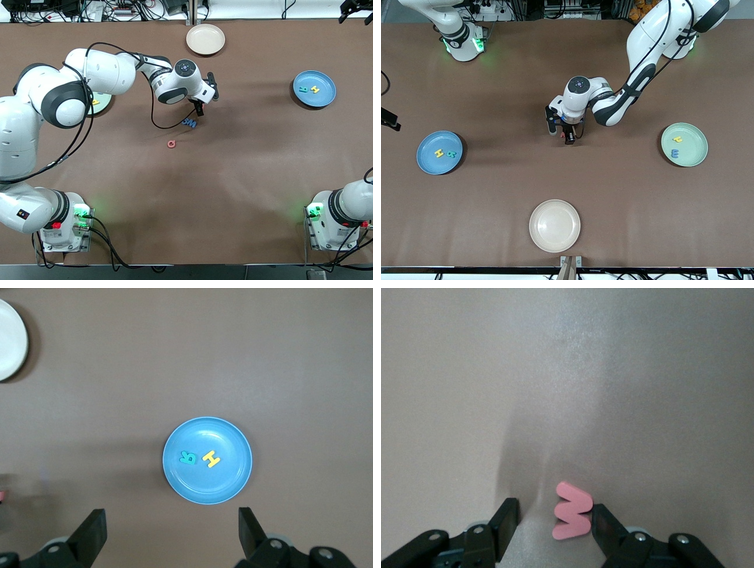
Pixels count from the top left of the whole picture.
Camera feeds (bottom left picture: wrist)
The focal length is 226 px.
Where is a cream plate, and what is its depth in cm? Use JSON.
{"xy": [9, 339], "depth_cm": 53.9}
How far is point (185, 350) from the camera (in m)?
0.512
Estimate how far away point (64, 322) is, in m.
0.530
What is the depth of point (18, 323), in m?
0.527
